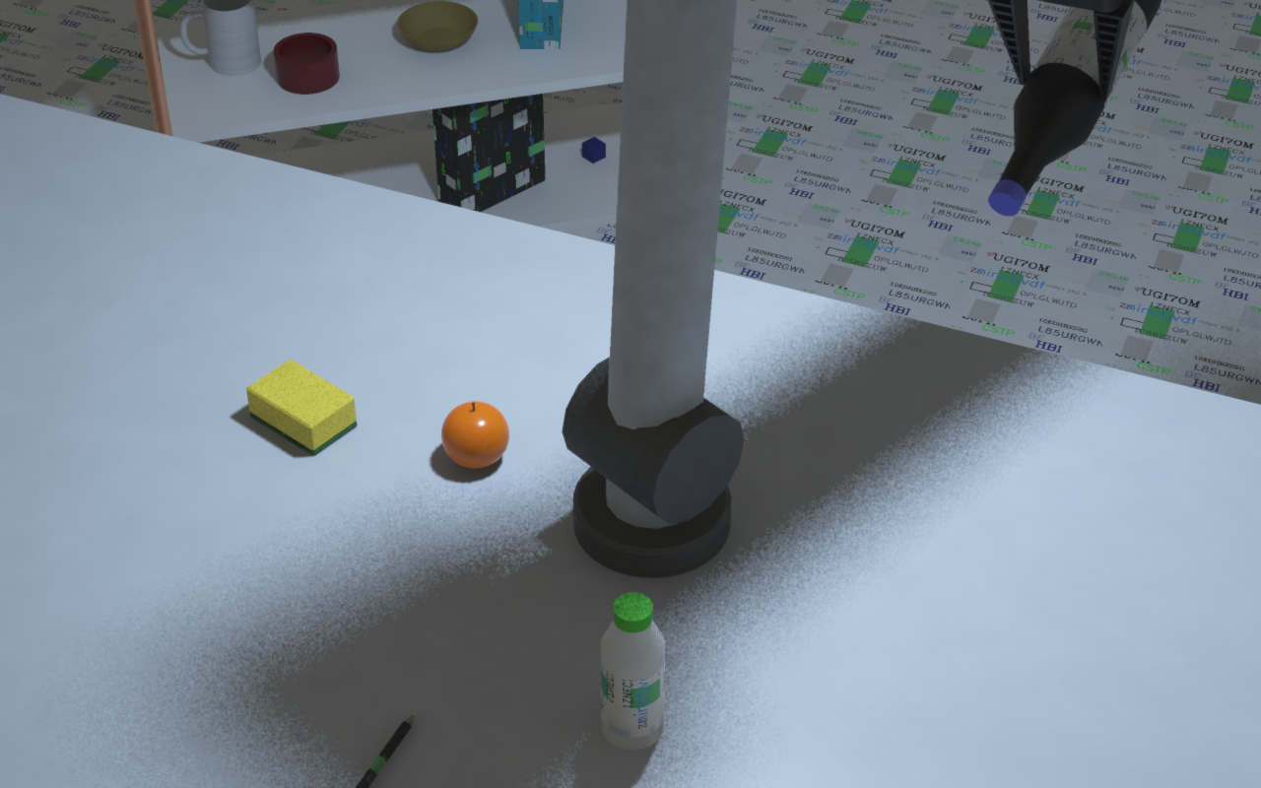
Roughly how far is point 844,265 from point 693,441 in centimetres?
149.6

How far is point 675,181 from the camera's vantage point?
1596mm

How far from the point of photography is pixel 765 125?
11.429 feet

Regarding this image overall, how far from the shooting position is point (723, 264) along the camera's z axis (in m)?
3.195

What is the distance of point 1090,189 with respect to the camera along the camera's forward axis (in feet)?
10.976

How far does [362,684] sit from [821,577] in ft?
1.313

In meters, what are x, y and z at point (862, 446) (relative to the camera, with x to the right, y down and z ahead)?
(0.213, 0.048, 1.947)

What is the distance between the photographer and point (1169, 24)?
3.732 m

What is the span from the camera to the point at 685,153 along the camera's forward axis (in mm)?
1582

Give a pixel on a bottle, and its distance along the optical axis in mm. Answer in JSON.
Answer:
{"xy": [1062, 100], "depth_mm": 1948}

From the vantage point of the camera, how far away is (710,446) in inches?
69.40

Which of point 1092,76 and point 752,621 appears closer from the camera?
point 752,621

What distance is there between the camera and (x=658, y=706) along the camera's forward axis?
165.6cm

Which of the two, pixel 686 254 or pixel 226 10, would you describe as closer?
pixel 686 254

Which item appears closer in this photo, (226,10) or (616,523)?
(616,523)

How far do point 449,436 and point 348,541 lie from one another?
0.131 m

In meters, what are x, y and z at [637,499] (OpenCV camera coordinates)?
(0.006, 0.088, 1.769)

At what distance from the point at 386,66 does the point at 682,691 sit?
161.9cm
